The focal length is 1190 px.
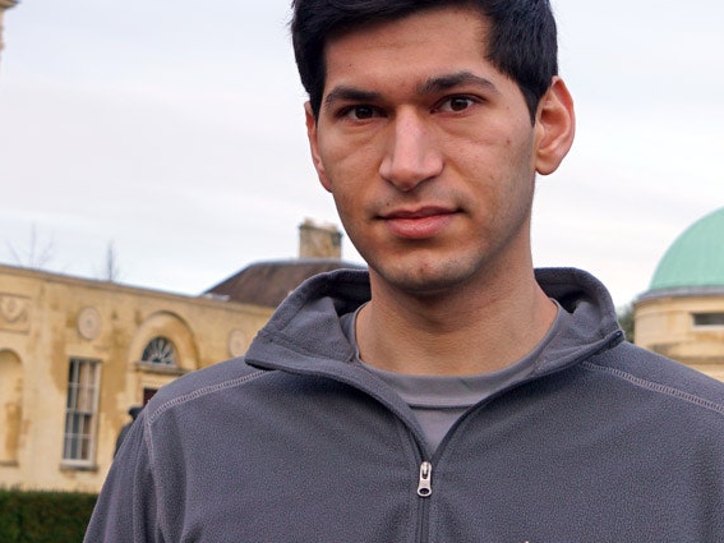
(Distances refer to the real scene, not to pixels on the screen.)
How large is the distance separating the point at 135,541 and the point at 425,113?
2.75 ft

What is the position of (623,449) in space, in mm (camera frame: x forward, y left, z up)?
(1832, -395, -272)

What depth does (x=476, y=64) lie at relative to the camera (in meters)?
1.91

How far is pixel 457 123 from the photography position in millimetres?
1910

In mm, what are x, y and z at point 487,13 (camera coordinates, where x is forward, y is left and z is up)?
(1932, -193, 404)

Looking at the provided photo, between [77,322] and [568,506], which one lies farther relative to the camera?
[77,322]

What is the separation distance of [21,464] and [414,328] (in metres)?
26.6

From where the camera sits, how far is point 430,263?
73.5 inches

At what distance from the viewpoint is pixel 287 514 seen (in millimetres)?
1781

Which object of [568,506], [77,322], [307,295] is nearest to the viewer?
[568,506]

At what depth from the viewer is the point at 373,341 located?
206cm

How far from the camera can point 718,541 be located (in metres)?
1.78

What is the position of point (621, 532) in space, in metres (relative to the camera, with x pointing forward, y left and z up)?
(1.75, -0.37, -0.38)

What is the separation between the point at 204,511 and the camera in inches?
71.5

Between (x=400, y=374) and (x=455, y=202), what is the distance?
300 millimetres

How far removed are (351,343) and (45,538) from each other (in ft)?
57.3

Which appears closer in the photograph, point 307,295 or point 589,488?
point 589,488

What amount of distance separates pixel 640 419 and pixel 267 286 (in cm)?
4844

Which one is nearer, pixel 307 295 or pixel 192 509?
pixel 192 509

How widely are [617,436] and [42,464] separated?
27.1 meters

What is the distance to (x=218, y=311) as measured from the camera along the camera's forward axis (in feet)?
104

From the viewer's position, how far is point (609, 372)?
193 cm

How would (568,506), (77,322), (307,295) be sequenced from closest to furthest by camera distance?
(568,506) < (307,295) < (77,322)
